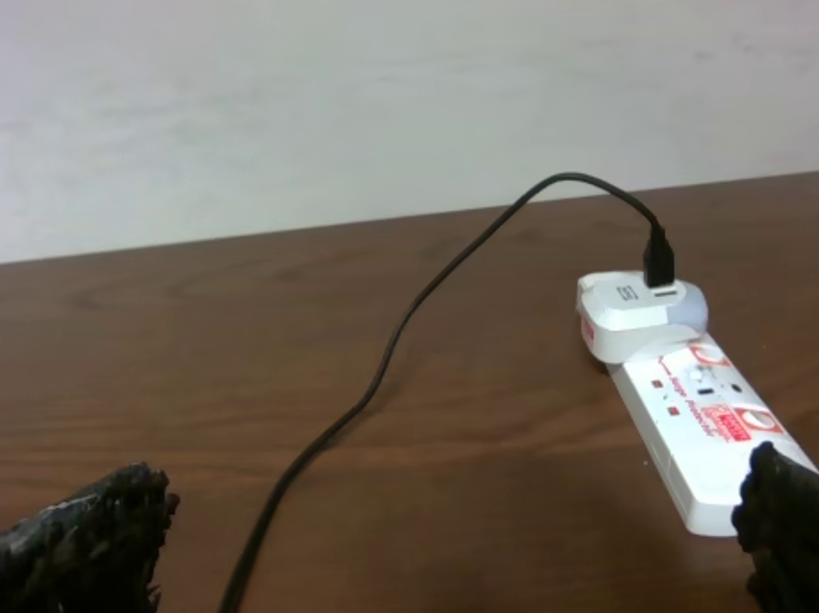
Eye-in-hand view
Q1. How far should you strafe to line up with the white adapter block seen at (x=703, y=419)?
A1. right 13.4 cm

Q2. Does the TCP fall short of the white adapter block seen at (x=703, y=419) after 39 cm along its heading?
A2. no

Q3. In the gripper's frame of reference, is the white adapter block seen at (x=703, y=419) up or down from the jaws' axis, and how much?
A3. down 10.5 cm

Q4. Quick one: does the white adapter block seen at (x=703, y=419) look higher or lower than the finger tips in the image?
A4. higher

